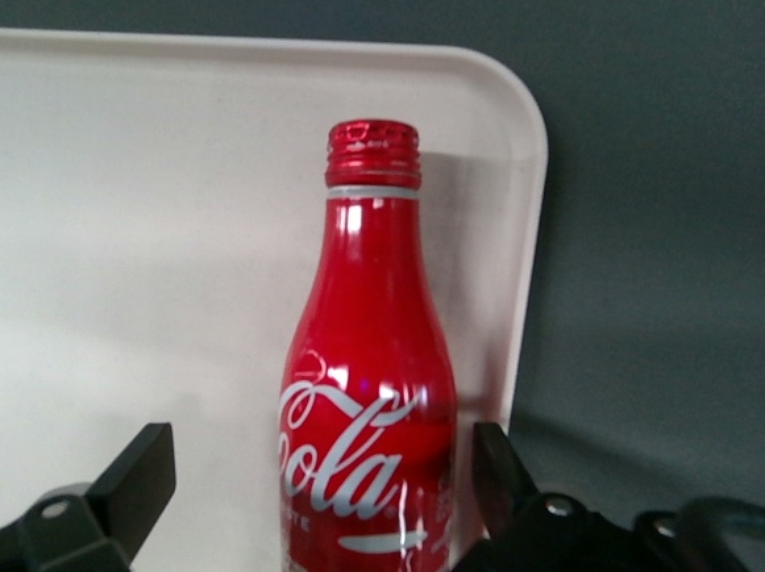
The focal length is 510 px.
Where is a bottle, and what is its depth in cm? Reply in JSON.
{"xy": [368, 403], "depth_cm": 13.3}
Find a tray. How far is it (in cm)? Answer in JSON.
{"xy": [125, 192], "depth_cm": 20.8}
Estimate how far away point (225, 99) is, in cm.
19.9
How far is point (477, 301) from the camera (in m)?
0.179
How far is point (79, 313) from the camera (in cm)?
21.1
